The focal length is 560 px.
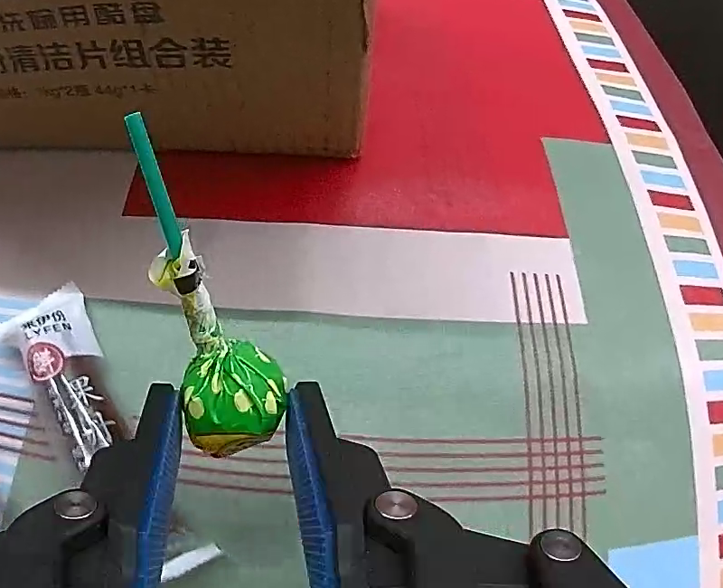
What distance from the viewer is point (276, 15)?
15.8 centimetres

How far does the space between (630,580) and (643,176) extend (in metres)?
0.171

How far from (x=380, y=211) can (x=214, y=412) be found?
12.4 centimetres

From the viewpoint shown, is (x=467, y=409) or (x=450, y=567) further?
(x=467, y=409)

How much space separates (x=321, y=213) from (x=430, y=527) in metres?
0.147

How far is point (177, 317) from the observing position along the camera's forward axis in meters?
0.180

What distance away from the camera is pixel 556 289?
199 millimetres

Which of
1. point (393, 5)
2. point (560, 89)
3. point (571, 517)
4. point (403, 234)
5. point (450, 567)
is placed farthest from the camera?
point (393, 5)

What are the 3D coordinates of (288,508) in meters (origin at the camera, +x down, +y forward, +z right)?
(0.062, 0.152, -0.019)

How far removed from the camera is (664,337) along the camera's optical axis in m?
0.192

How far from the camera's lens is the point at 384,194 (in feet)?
0.704

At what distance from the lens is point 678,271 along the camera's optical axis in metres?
0.208

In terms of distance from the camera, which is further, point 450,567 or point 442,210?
point 442,210

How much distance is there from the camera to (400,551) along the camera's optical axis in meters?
0.076

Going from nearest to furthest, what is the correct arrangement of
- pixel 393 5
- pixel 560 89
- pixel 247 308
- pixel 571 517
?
pixel 571 517
pixel 247 308
pixel 560 89
pixel 393 5

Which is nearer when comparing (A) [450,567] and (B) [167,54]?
(A) [450,567]

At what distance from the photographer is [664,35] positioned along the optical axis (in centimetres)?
58.4

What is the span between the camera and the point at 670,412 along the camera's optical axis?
177mm

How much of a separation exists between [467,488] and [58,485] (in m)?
0.124

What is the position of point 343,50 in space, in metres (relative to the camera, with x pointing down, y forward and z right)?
(-0.079, 0.171, -0.003)

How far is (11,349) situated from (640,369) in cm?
22.4

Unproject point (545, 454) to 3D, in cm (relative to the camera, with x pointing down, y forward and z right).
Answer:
(5.1, 16.7, 6.0)

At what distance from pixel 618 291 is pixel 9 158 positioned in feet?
0.871
